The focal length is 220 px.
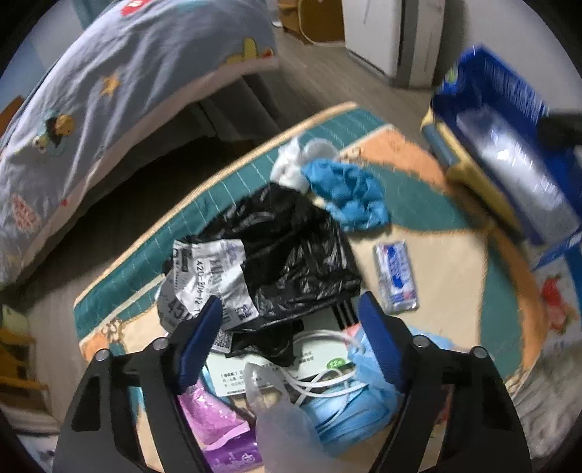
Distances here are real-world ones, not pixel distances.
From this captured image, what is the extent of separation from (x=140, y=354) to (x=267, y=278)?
89mm

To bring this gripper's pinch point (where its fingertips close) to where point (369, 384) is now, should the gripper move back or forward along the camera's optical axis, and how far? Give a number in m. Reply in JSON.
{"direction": "back", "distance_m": 0.025}

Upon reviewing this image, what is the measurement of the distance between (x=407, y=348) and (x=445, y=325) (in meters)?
0.117

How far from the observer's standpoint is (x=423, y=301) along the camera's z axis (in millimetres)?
155

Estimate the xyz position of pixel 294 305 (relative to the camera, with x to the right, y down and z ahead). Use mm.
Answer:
(2, 39, 129)

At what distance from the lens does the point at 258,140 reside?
466mm

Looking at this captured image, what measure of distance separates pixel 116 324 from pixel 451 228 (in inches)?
14.49

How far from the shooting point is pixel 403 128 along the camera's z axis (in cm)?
53.3

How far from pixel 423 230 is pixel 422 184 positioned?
51 millimetres

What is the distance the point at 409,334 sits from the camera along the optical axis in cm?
7.5

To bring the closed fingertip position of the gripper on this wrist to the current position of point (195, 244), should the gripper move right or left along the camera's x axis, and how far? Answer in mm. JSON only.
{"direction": "left", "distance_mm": 65}

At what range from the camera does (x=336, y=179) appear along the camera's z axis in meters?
0.163

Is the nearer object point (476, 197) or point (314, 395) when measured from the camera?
point (314, 395)

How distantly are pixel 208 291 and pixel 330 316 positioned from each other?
8.3cm

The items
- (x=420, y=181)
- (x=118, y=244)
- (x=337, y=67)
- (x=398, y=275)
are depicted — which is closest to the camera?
(x=398, y=275)

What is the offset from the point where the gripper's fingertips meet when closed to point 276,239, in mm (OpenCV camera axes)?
(-9, -35, 11)

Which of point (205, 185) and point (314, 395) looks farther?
point (205, 185)

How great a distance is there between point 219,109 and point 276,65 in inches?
5.51

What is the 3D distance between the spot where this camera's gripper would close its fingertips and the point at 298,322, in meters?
0.030

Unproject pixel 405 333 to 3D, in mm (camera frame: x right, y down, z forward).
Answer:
(46, 37, 76)

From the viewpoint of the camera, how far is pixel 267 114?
42.0 cm

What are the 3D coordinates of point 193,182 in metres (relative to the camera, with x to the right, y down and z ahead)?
(-0.266, -0.157, 0.554)

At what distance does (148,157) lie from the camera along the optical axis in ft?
1.286

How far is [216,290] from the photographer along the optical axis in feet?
0.410

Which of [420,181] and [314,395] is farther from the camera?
[420,181]

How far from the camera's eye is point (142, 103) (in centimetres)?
24.2

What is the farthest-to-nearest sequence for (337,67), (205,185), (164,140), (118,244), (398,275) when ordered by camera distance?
(337,67) → (118,244) → (164,140) → (205,185) → (398,275)
